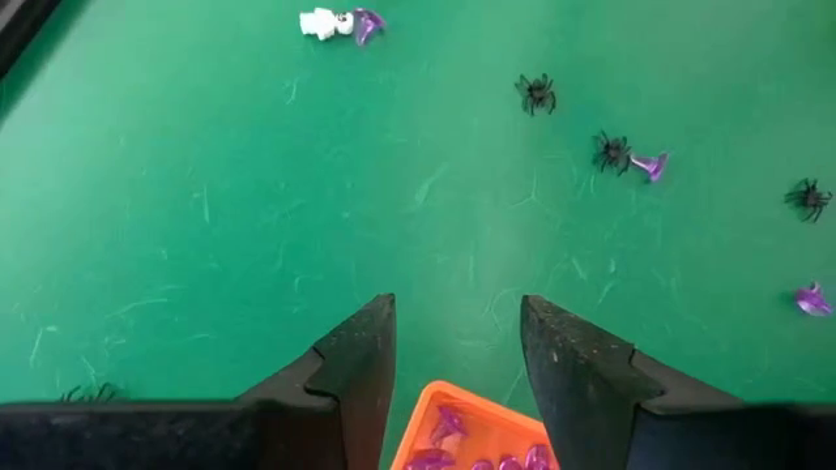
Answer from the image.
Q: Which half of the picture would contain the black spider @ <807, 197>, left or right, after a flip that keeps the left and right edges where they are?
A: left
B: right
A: B
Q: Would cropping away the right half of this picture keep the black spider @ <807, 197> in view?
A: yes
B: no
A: B
